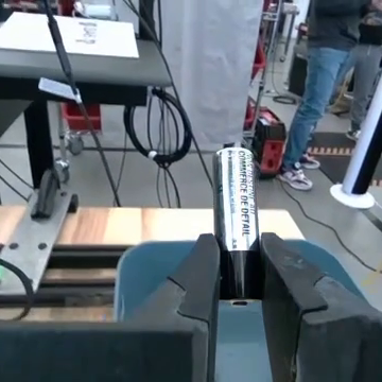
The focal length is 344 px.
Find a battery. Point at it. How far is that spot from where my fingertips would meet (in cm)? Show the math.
Where the fingertips would meet: pixel (230, 251), depth ≈ 10.9 cm
Battery: pixel (238, 216), depth ≈ 10.7 cm
Forward = object depth - fingertip depth = 10.7 - 10.9 = -0.2 cm
Right of the fingertips ≈ 0.2 cm
Down from the fingertips ≈ -1.1 cm
Distance = sqrt(forward^2 + right^2 + down^2) = sqrt((-0.2)^2 + 0.2^2 + (-1.1)^2) = 1.1 cm
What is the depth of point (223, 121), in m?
2.027
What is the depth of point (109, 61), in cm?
66.5
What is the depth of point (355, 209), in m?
2.234
